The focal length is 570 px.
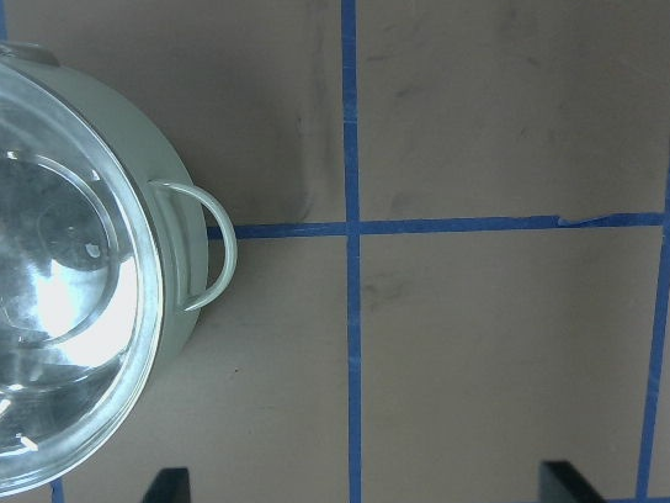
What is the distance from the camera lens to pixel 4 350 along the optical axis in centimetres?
36.4

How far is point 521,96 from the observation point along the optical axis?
411 millimetres

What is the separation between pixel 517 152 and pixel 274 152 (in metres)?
0.18

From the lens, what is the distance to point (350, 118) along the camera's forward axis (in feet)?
1.34

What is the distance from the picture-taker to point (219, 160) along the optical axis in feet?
1.35

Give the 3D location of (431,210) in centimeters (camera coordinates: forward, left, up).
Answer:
(42.4, -7.1, 3.1)

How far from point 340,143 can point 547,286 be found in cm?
19.1

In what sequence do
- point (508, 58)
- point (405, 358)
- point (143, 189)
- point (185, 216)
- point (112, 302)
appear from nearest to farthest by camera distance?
point (143, 189) < point (185, 216) < point (112, 302) < point (508, 58) < point (405, 358)

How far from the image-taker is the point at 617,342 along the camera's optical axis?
1.472 feet

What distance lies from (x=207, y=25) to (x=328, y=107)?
10.0cm

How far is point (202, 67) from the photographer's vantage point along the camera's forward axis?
39.9 centimetres

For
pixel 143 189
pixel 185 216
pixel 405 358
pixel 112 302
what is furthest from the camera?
pixel 405 358

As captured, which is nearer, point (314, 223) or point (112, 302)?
point (112, 302)

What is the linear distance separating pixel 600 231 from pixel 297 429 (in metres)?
0.28

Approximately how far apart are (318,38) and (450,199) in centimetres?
14.8

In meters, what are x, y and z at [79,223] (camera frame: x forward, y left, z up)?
(0.372, 0.169, 0.018)

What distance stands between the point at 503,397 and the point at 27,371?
34.7cm

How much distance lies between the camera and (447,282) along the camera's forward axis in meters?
0.43

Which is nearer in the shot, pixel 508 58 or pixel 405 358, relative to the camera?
pixel 508 58

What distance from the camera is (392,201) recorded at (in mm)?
422

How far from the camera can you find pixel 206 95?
40.3 centimetres

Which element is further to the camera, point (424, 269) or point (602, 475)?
point (602, 475)

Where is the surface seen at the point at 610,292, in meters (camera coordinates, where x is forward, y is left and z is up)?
(0.441, -0.211, -0.032)
